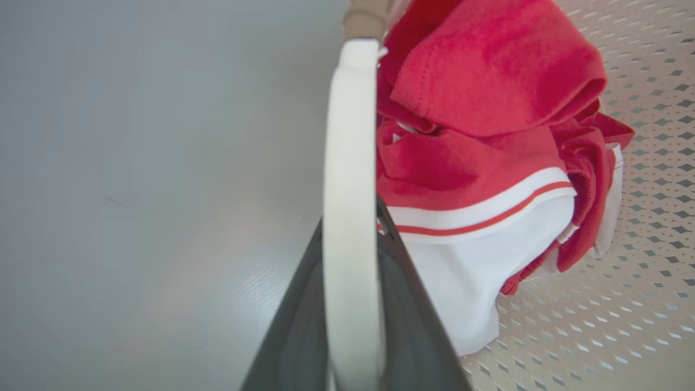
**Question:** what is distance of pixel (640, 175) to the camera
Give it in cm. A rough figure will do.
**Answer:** Seen from the camera, pixel (640, 175) lies at a depth of 20 cm.

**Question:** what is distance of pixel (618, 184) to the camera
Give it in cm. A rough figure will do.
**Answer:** Seen from the camera, pixel (618, 184) lies at a depth of 21 cm.

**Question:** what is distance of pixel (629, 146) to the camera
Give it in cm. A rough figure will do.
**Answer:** Seen from the camera, pixel (629, 146) lies at a depth of 21 cm.

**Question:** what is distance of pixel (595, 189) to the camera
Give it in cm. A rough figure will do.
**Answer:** Seen from the camera, pixel (595, 189) lies at a depth of 16 cm.

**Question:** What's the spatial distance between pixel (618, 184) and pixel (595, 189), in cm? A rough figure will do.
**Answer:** The straight-line distance between pixel (618, 184) and pixel (595, 189) is 7 cm.

